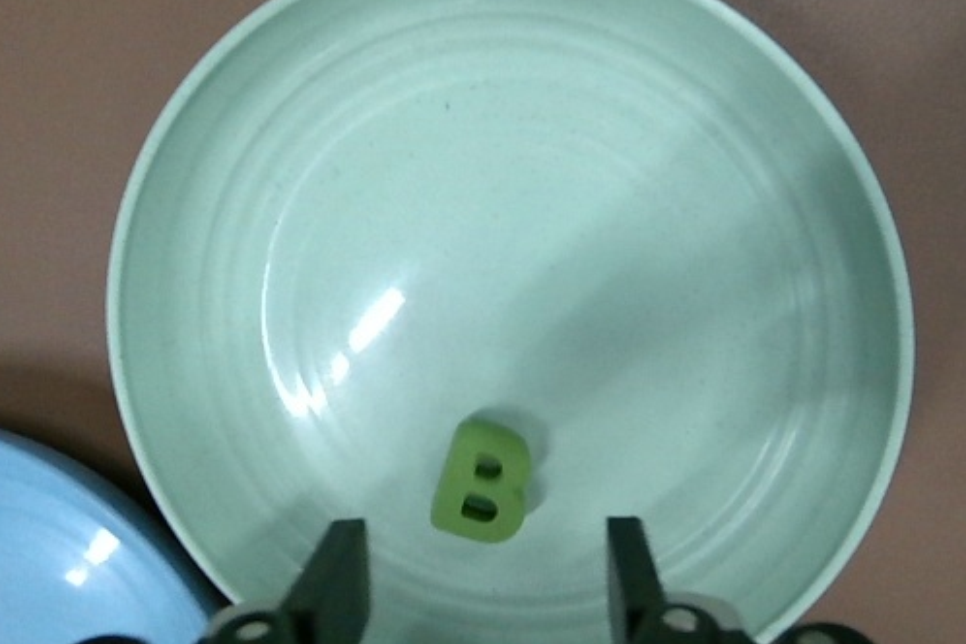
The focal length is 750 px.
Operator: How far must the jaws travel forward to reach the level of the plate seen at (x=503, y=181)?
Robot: ~1.7 in
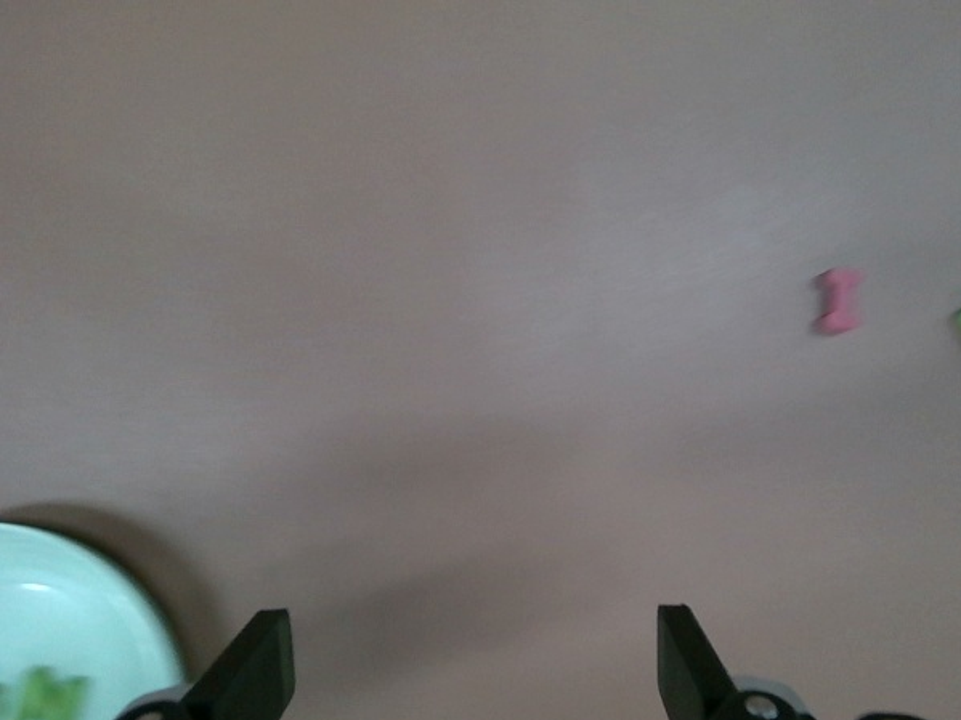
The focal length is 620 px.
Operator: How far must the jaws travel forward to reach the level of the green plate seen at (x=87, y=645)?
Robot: ~6.2 in
